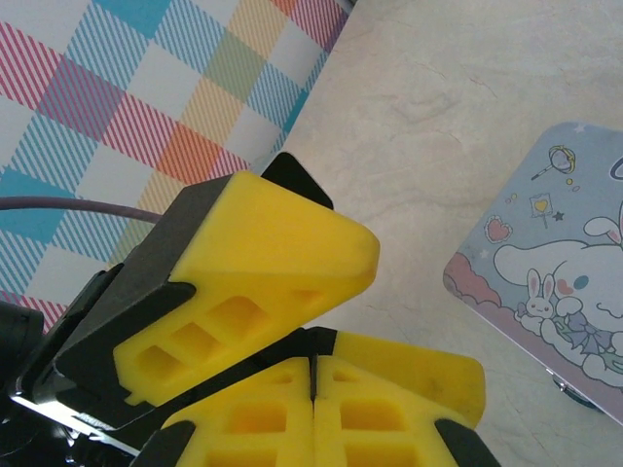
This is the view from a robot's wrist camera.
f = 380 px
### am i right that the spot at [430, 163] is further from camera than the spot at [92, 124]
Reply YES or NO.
NO.

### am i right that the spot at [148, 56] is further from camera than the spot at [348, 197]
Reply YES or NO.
YES.

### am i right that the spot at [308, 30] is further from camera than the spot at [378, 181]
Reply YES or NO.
YES.

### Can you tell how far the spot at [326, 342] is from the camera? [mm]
151 mm.

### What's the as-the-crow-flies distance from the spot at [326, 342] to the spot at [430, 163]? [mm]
305 mm.

